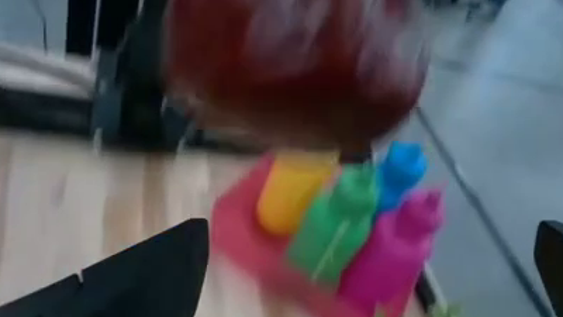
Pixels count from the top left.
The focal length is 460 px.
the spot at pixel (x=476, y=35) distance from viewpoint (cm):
453.8
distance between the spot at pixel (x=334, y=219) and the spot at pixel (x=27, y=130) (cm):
42.2
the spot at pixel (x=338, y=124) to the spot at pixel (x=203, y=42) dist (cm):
4.5
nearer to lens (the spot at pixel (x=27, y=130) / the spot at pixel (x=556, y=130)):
spot at pixel (x=27, y=130)
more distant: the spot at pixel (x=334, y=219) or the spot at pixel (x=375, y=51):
spot at pixel (x=334, y=219)
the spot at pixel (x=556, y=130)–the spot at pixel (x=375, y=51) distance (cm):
402.3
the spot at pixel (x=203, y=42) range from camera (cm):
13.2
